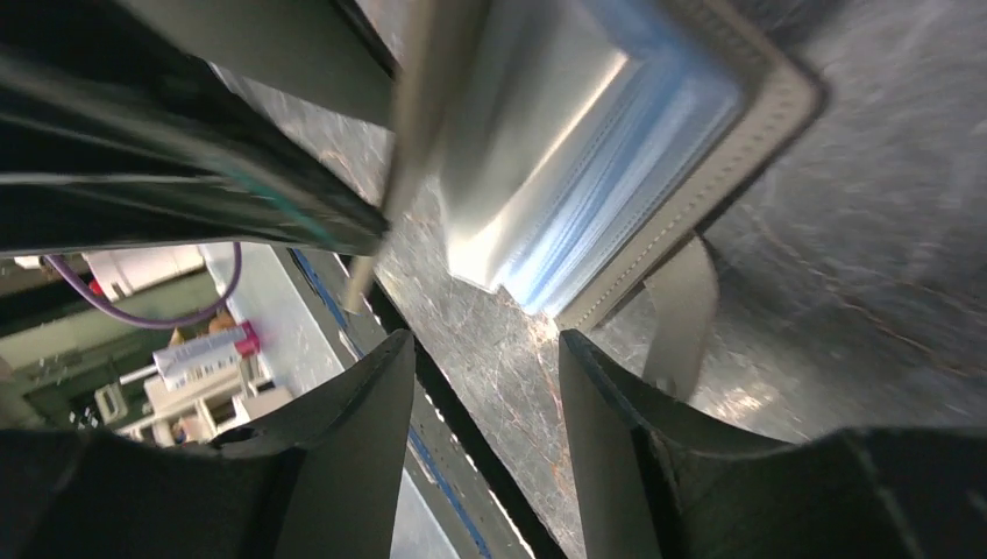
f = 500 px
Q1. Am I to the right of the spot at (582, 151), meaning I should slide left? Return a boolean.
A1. false

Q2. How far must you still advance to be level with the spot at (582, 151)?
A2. Around 2.6 cm forward.

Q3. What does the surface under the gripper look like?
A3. It is a dark grey, stone-like surface with lighter and brownish veins.

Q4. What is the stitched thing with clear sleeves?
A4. It looks like an open wallet or card holder with clear plastic sleeves inside.

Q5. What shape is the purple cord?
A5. The purple cord is bent in a curve, like a letter U.

